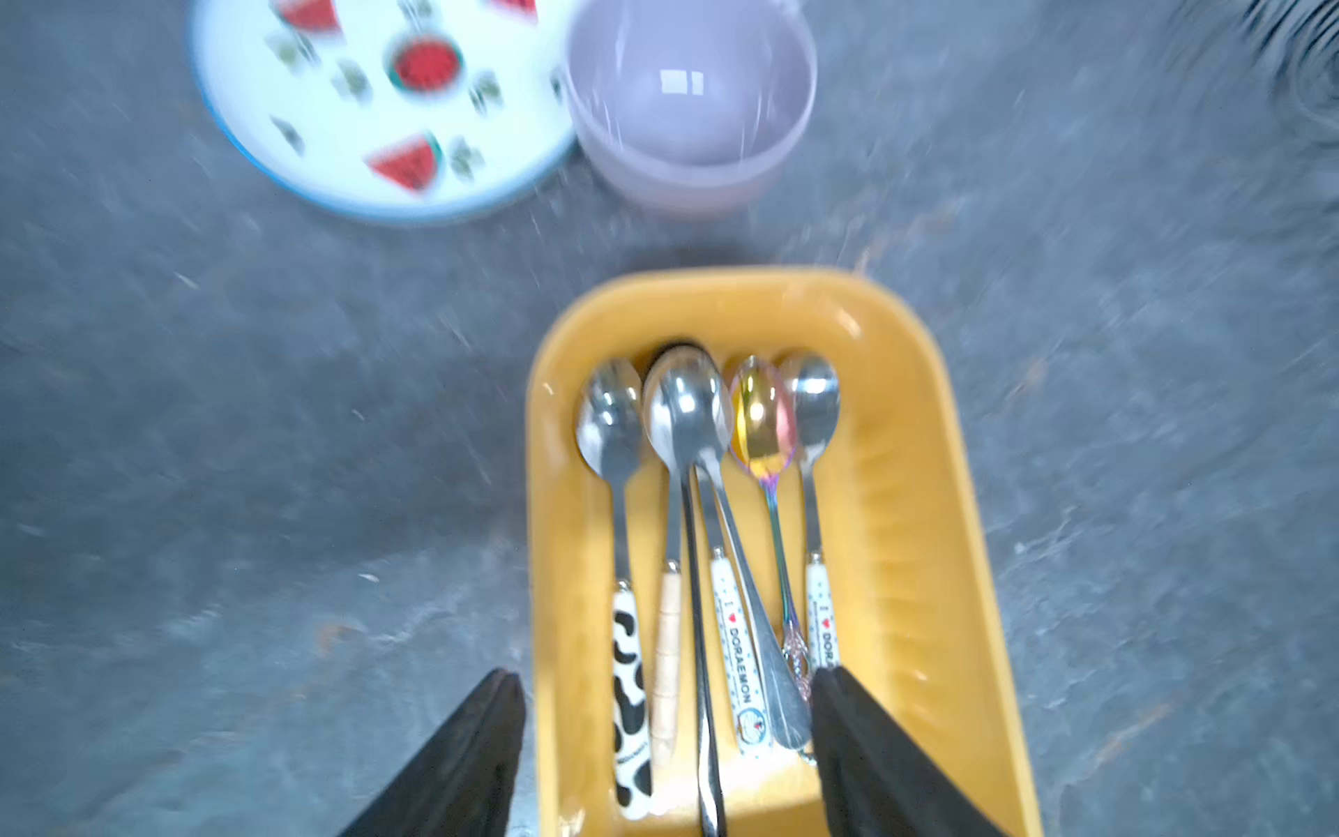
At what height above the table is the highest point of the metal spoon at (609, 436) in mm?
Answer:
It reaches 27 mm.
